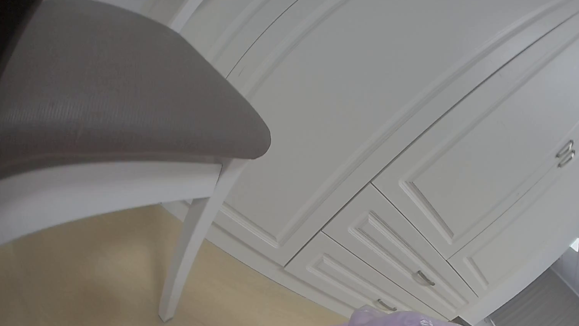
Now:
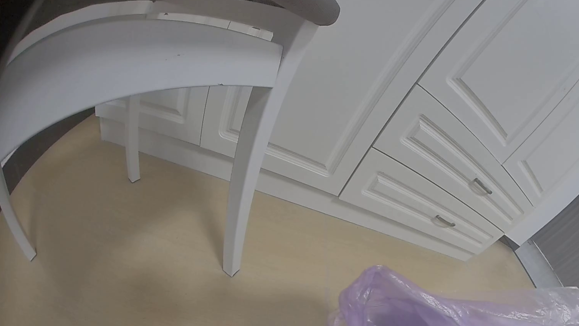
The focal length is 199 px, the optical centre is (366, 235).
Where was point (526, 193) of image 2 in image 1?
[472, 285]
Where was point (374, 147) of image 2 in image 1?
[323, 231]
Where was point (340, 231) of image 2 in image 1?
[280, 299]
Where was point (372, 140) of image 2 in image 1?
[322, 224]
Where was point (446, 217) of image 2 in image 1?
[387, 302]
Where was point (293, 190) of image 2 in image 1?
[244, 251]
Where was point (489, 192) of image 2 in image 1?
[432, 283]
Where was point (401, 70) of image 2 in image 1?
[358, 169]
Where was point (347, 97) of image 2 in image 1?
[305, 184]
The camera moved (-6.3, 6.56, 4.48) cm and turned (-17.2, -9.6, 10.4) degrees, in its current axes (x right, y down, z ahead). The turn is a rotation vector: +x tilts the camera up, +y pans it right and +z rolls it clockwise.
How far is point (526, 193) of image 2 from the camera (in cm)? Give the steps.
Match in image 1: (472, 285)
Lens distortion: too large to triangulate
Depth ≈ 66.8 cm
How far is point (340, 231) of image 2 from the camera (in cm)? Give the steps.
Match in image 1: (280, 299)
Lens distortion: too large to triangulate
Depth ≈ 62.1 cm
